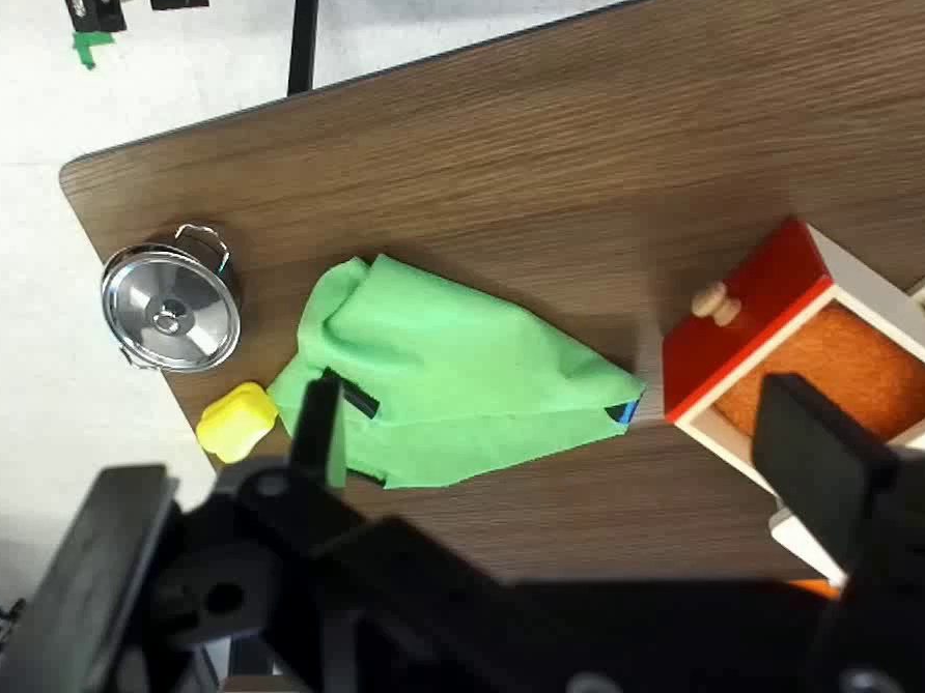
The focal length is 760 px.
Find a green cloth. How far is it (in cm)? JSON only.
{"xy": [495, 391], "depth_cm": 51.6}
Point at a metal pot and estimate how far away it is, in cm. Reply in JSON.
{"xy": [168, 277], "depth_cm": 51.5}
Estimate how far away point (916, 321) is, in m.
0.40
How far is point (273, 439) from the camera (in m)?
0.62
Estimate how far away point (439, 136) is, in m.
0.46
